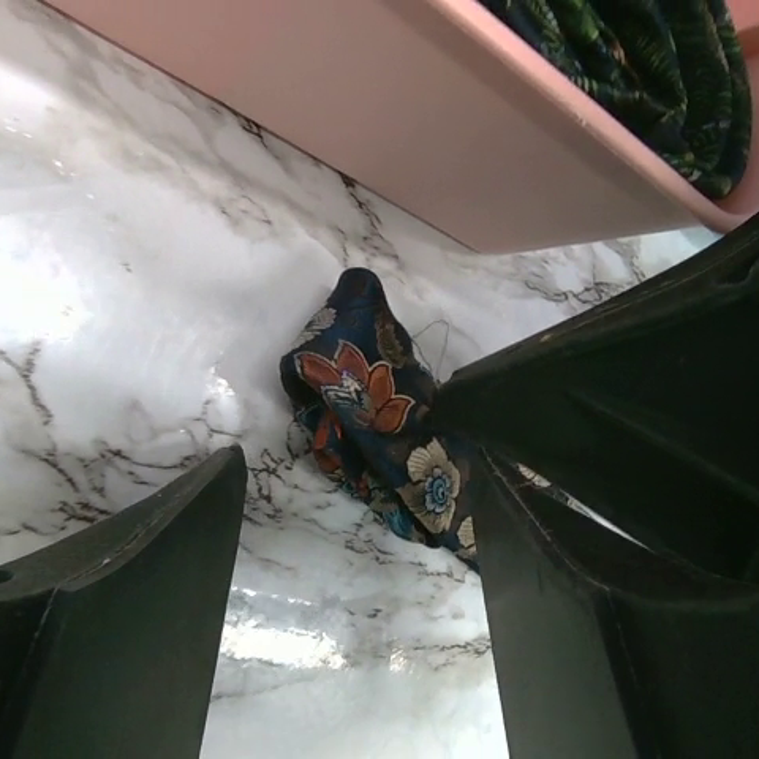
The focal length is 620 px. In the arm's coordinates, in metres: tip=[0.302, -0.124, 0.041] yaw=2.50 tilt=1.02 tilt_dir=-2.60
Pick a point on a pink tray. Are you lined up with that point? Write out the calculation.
Pink tray: pixel (416, 95)
Spot straight below the gripper: (334, 462)
Gap right in the image ≈ -0.003 m
Gap up in the image ≈ 0.076 m
Image right, in the arm's axes = (cos(yaw), sin(yaw)) = (cos(2.50), sin(2.50)) = (-0.801, 0.598)
Image up, in the arm's axes = (-sin(yaw), cos(yaw)) = (-0.598, -0.801)
Move = gap right × image right + gap up × image up = -0.003 × (-0.801, 0.598) + 0.076 × (-0.598, -0.801) = (-0.043, -0.063) m
Target = tip + move = (0.302, -0.124) + (-0.043, -0.063) = (0.259, -0.187) m
Distance to move = √((-0.043)² + (-0.063)²) = 0.076 m
Lined up (within 0.02 m)? 0.076 ≥ 0.02, so no
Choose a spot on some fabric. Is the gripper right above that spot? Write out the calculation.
Fabric: pixel (361, 391)
Spot straight below the gripper: (334, 462)
Gap right in the image ≈ 0.001 m
Gap up in the image ≈ 0.018 m
Image right, in the arm's axes = (cos(yaw), sin(yaw)) = (cos(2.50), sin(2.50)) = (-0.801, 0.598)
Image up, in the arm's axes = (-sin(yaw), cos(yaw)) = (-0.598, -0.801)
Move = gap right × image right + gap up × image up = 0.001 × (-0.801, 0.598) + 0.018 × (-0.598, -0.801) = (-0.012, -0.014) m
Target = tip + move = (0.302, -0.124) + (-0.012, -0.014) = (0.290, -0.138) m
Distance to move = √((-0.012)² + (-0.014)²) = 0.018 m
Lined up (within 0.02 m)? 0.018 < 0.02, so yes
